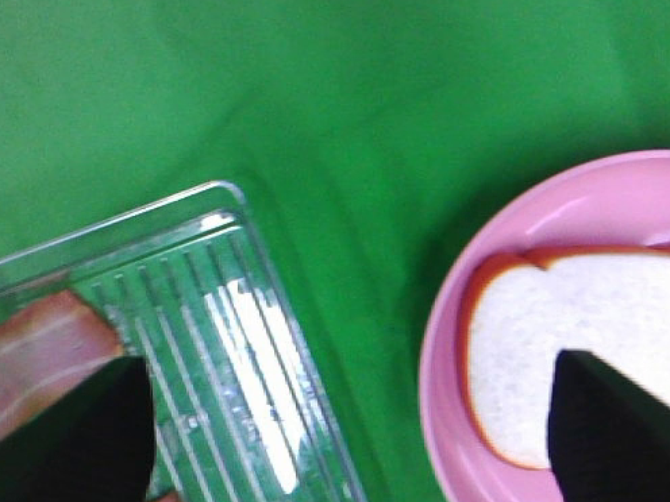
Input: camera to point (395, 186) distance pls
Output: About 31.1 centimetres.
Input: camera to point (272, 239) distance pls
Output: About 31.3 centimetres.
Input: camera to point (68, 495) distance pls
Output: About 8.9 centimetres.
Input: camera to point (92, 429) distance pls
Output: About 9.6 centimetres.
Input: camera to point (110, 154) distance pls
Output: About 30.9 centimetres.
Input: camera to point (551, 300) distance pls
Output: About 28.8 centimetres.
